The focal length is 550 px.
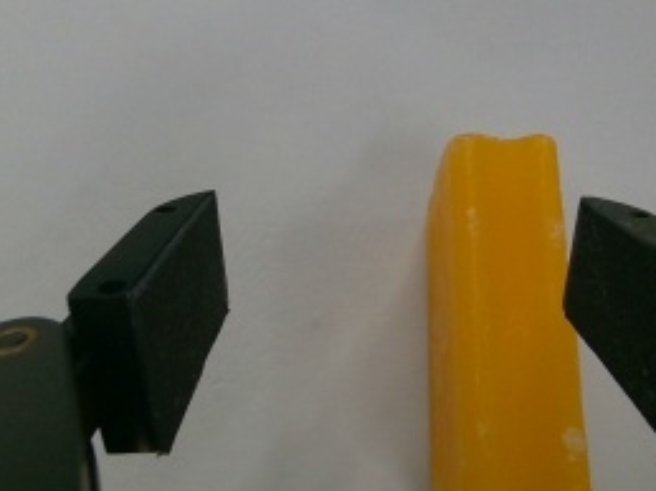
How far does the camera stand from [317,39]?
23.6 cm

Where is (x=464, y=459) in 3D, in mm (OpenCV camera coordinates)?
(32, 50, 127)

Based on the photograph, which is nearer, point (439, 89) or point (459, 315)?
point (459, 315)

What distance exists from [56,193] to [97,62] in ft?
0.20

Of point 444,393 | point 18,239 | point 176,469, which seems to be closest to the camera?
point 444,393

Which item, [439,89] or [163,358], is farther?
[439,89]

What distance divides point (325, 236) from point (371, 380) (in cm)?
5.6

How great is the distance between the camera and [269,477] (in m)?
0.18

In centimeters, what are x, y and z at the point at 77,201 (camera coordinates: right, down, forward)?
(-9.6, -1.7, 21.8)

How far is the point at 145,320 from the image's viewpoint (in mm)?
77

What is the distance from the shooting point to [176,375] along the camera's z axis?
8.6cm

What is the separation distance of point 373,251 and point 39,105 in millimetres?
150

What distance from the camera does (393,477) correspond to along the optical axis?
0.18m

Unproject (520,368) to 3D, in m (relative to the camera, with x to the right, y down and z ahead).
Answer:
(0.046, 0.029, 0.129)

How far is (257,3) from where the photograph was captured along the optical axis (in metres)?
0.24

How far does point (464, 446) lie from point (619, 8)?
8.23 inches

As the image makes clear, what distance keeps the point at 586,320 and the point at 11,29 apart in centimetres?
25.6

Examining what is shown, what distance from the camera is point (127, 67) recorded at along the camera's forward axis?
0.23 metres

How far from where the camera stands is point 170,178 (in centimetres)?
21.9

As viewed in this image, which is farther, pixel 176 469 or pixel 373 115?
pixel 373 115

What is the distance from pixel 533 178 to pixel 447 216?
2.4 centimetres

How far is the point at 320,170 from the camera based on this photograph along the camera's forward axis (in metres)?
0.22

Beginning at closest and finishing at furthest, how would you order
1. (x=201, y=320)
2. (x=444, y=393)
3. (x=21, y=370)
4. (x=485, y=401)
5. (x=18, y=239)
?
(x=21, y=370)
(x=201, y=320)
(x=485, y=401)
(x=444, y=393)
(x=18, y=239)
